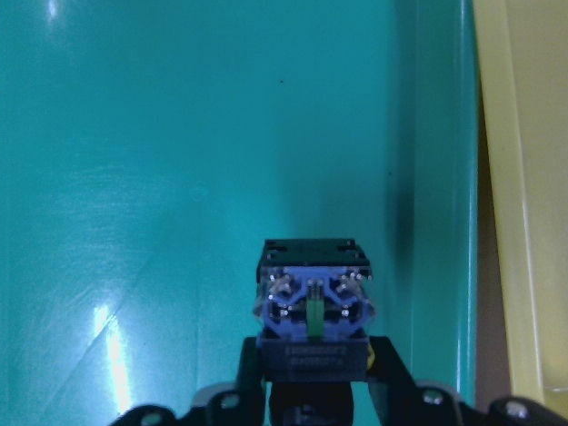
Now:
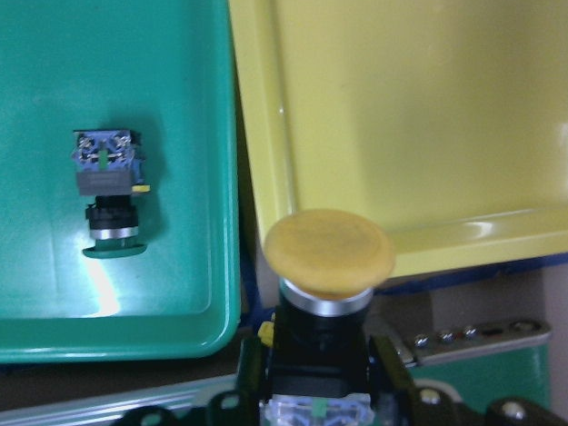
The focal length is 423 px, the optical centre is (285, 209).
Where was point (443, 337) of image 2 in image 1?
out of view
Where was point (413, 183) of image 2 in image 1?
out of view
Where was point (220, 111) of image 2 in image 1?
[460, 223]
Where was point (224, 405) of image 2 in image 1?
on the gripper
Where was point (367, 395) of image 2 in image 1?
moved
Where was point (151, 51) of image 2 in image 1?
[348, 137]
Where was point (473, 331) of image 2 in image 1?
out of view
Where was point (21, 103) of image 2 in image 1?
[171, 197]
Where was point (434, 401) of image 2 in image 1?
on the gripper
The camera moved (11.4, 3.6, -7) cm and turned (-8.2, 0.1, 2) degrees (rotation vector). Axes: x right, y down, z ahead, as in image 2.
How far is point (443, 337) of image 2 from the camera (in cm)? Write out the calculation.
In image 1: out of view, so can't triangulate
Depth by eye ≈ 24.3 cm
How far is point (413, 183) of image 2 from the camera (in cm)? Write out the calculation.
In image 1: out of view, so can't triangulate
Depth by eye ≈ 28.9 cm
